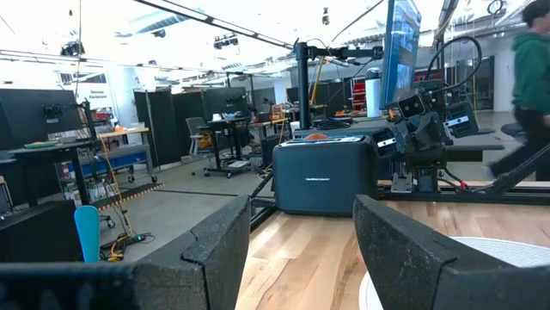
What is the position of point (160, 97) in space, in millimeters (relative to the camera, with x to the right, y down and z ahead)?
(-2184, -1117, 5172)

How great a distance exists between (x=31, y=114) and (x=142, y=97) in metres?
2.677

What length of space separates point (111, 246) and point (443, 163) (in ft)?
9.112

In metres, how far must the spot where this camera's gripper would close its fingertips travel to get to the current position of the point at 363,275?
0.382

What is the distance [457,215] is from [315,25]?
4984 mm

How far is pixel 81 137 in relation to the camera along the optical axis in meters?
2.885

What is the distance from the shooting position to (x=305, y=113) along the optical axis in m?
1.302

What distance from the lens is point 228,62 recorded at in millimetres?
5470

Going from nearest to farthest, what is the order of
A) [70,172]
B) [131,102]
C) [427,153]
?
1. [427,153]
2. [70,172]
3. [131,102]

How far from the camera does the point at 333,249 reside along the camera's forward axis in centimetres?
51.7

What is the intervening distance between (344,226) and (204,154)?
212.82 inches

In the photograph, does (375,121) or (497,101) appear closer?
(375,121)

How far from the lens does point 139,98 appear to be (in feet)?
16.477

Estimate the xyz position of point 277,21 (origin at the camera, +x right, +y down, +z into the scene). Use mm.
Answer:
(-5, -2411, 4933)

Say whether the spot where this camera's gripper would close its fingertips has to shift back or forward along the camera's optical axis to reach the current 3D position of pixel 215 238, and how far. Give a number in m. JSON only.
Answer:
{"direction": "back", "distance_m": 0.040}

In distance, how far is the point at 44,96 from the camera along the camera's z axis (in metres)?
2.567

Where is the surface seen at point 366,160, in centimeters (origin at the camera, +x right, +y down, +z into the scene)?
(19.4, 0.6, 60.6)

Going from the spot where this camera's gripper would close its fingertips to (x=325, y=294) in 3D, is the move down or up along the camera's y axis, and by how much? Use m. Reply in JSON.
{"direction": "down", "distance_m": 0.177}

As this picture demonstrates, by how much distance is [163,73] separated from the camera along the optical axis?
216.23 inches

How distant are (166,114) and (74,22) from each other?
199.6cm

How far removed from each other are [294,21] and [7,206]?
4598 mm

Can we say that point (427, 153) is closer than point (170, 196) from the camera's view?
Yes

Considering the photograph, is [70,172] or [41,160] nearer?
[41,160]

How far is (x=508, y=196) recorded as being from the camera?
2.034 ft

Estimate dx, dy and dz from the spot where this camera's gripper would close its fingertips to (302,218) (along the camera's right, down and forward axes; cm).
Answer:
(4.9, 12.6, 56.0)

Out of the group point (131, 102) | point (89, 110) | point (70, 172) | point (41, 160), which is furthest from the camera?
point (131, 102)

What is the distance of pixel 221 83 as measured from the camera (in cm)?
561.3
